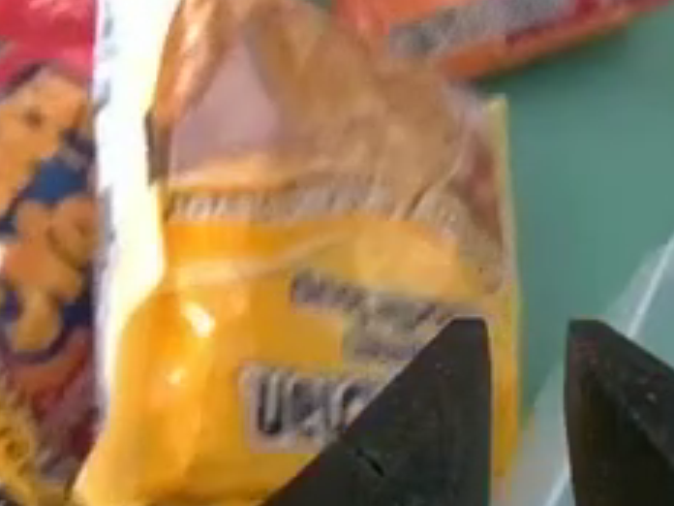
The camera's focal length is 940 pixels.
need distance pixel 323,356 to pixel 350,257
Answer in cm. Approximately 2.3 cm.
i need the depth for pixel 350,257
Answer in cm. That's 20.0 cm.
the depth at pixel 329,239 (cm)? 19.7 cm.
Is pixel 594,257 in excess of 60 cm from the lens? no
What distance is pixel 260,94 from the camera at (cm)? Close to 19.1 cm.
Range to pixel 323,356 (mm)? The camera is 190 mm from pixel 323,356.
